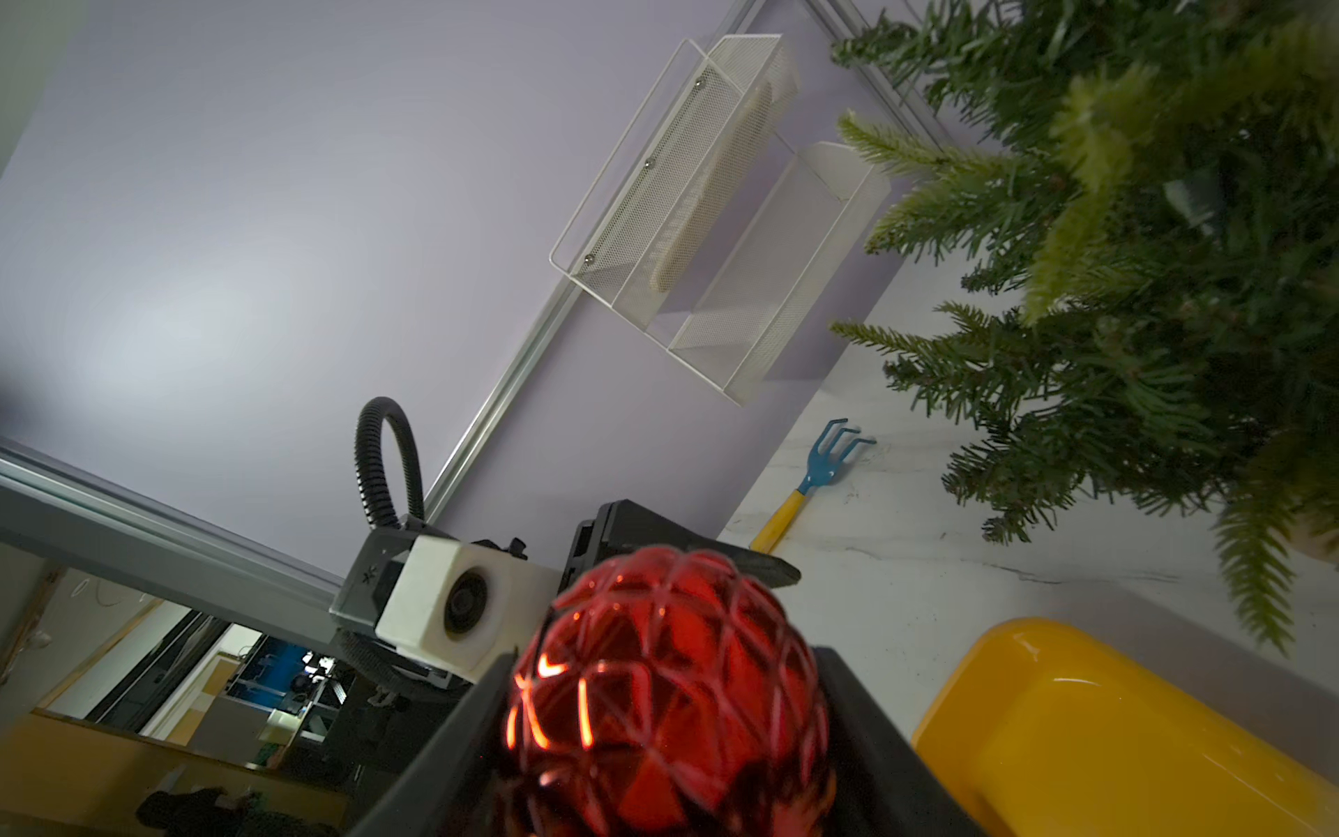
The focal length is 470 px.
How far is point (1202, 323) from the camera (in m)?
0.147
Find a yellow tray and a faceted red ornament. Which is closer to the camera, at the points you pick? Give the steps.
Yellow tray: pixel (1057, 739), depth: about 32.1 cm
Faceted red ornament: pixel (667, 707), depth: about 6.5 cm
Compare the depths: 6.5 < 32.1
Closer: faceted red ornament
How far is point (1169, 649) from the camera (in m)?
0.302
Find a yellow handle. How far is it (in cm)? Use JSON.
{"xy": [778, 524], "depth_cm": 63.2}
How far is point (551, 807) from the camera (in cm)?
6.3
